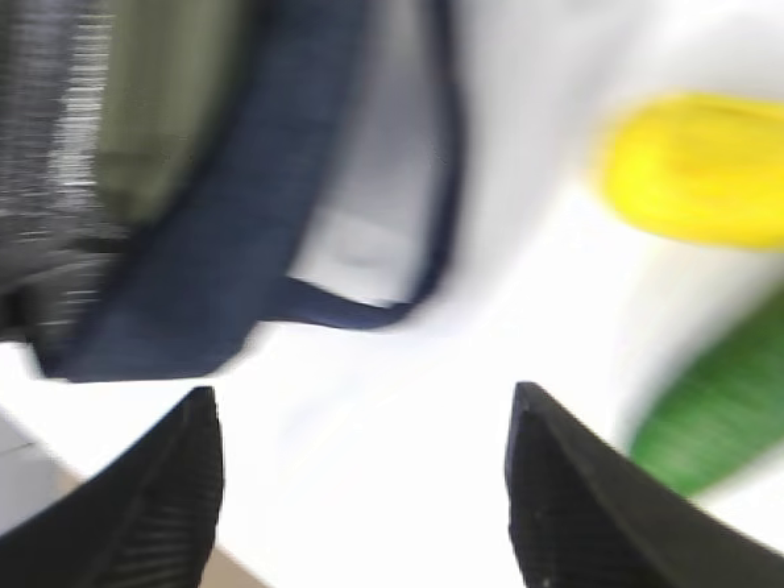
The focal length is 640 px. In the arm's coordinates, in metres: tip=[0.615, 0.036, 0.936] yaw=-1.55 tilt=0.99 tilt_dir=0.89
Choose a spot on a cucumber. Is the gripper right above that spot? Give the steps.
Cucumber: at (718, 397)
Where the gripper would land: (696, 405)
Gap right in the image ≈ 0.008 m
Gap up in the image ≈ 0.003 m
Image right, in the arm's axes = (cos(yaw), sin(yaw)) = (cos(-1.55), sin(-1.55)) = (0.021, -1.000)
Image up, in the arm's axes = (-sin(yaw), cos(yaw)) = (1.000, 0.021)
Move = gap right × image right + gap up × image up = 0.008 × (0.021, -1.000) + 0.003 × (1.000, 0.021) = (0.003, -0.008) m
Goal = tip + move = (0.615, 0.036) + (0.003, -0.008) = (0.618, 0.028) m
Length of the move = √(0.003² + (-0.008)²) = 0.009 m
Lined up (within 0.02 m)? 0.009 < 0.02, so yes
